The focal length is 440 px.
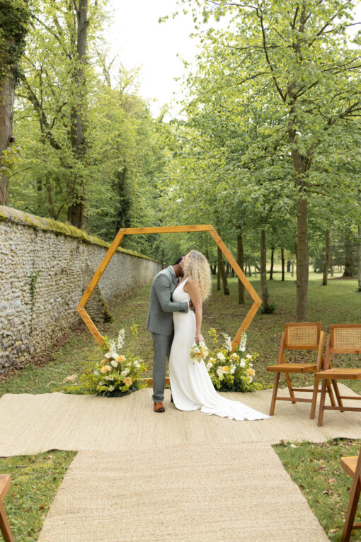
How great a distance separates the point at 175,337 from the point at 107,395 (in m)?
1.35

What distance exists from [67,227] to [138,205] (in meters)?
14.6

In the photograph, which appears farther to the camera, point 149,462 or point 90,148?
point 90,148

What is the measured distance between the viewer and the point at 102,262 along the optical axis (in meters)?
6.63

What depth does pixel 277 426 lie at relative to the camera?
4715 mm

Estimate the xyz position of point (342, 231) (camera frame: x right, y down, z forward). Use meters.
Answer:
(6.56, -1.60, 17.72)

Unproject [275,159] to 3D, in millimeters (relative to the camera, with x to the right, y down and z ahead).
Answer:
(2099, -2465, 9672)

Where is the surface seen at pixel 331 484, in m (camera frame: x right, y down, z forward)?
(1.18, 1.67, 3.43)

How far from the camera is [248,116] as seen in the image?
11.5 m

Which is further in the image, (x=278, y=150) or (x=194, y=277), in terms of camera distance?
(x=278, y=150)

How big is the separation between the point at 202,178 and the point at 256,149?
1608mm

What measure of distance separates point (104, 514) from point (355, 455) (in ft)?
7.62

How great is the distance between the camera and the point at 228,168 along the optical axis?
9.76 metres

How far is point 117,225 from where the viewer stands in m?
26.6

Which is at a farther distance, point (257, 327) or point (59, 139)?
point (59, 139)

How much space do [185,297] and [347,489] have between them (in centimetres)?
277

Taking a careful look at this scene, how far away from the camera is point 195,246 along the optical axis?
80.7 feet

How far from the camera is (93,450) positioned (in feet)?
13.7

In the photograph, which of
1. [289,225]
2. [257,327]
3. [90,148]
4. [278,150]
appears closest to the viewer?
[278,150]

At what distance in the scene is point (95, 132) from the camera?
711 inches

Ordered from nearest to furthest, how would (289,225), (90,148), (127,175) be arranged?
(289,225)
(90,148)
(127,175)

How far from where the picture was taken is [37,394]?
594cm

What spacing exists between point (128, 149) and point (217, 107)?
1001cm
